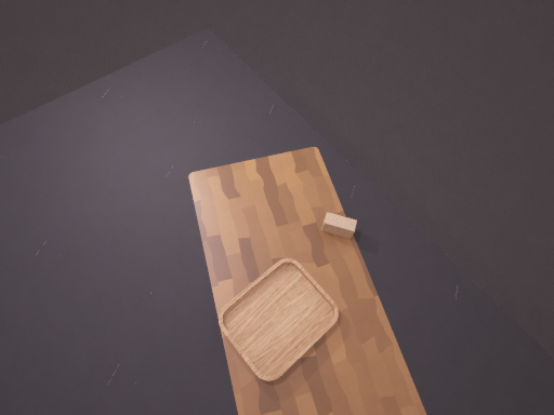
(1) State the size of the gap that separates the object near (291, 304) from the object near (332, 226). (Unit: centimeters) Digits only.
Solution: 9.3
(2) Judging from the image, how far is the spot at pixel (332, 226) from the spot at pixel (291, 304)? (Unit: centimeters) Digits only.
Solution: 17.4
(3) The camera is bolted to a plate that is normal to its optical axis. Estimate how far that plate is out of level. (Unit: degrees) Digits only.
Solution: 26
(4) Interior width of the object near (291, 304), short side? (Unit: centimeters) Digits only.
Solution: 14.1
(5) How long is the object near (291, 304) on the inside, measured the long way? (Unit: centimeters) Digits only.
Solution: 17.6
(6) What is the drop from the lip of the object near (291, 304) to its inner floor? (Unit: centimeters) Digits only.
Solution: 1.5
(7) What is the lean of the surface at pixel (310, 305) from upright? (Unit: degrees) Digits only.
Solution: 90
